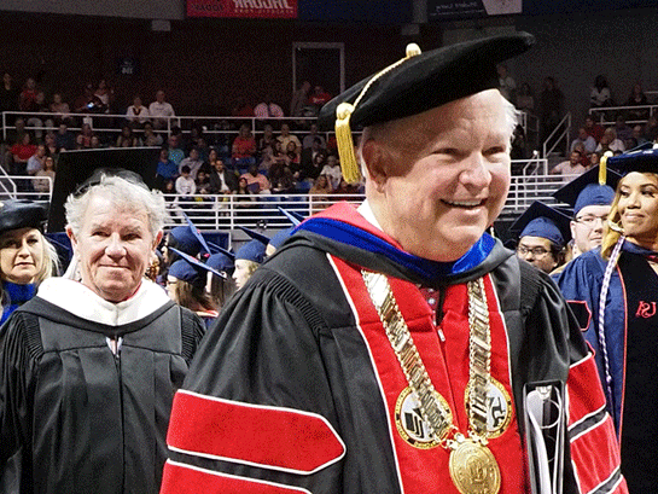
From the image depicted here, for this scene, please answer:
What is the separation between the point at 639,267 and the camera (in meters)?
4.89

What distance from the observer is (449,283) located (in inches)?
89.7

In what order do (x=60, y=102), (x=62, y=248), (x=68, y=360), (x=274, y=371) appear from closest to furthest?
(x=274, y=371) < (x=68, y=360) < (x=62, y=248) < (x=60, y=102)

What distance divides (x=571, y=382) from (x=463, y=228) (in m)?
0.38

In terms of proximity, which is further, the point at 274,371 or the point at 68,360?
the point at 68,360

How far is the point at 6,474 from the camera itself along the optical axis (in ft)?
14.0

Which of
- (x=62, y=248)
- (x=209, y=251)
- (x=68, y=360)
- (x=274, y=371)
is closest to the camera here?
(x=274, y=371)

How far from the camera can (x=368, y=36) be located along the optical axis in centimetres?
2798

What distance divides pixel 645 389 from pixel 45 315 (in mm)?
1917

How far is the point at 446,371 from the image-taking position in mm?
2265

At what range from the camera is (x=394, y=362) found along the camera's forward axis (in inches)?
87.2

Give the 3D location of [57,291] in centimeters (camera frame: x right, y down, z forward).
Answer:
(-78, 13, 437)

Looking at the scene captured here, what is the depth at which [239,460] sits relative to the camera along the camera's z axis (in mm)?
2138

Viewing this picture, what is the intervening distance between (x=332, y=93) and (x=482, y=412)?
25.5 m

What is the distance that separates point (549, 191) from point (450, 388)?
2037 centimetres

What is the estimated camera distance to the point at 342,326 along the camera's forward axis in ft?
7.24

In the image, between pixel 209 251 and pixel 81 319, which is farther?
pixel 209 251

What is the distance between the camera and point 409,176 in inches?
86.9

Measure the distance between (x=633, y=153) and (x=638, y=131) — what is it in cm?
1971

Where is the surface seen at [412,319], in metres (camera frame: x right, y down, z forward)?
(0.12, 0.11, 2.25)

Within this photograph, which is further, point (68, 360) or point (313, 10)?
point (313, 10)

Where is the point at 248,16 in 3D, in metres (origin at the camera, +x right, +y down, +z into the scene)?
(-1.37, -3.94, 25.81)

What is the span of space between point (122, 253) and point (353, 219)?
6.88 feet
